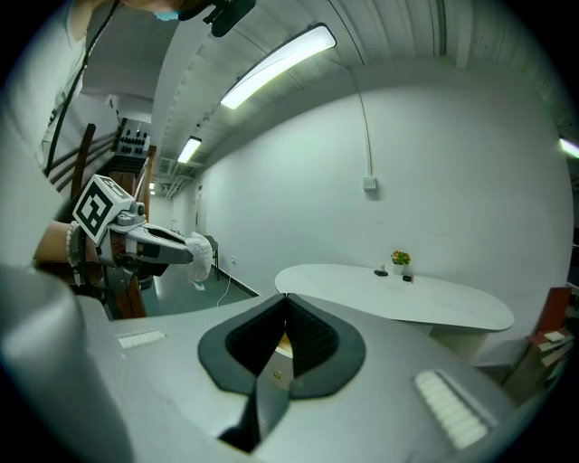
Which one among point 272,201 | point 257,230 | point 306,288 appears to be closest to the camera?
point 306,288

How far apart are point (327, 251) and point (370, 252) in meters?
0.32

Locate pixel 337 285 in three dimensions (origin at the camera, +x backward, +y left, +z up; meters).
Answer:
(-0.591, -0.230, -0.275)

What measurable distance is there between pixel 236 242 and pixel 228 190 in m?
0.84

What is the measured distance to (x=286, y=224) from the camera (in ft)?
4.15

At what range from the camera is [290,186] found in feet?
4.03

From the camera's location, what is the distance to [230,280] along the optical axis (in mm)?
2038

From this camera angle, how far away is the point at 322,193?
1030 mm

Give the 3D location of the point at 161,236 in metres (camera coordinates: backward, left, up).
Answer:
(-0.172, 0.204, -0.016)

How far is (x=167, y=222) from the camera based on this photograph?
3786 mm

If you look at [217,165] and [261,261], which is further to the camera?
[217,165]

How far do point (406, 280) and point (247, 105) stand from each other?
2568 mm

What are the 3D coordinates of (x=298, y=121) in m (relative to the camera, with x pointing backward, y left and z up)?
(-1.158, -0.102, 1.043)

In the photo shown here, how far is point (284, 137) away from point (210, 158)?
7.559 ft

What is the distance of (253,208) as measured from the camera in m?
1.58

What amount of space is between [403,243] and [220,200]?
8.100 feet

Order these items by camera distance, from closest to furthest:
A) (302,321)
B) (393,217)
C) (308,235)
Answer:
(302,321) < (393,217) < (308,235)

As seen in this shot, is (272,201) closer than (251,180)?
Yes

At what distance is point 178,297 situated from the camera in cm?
144.7

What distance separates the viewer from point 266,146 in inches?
57.27

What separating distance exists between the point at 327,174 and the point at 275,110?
1186 millimetres

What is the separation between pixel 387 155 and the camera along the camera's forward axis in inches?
28.25

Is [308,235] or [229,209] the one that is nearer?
[308,235]
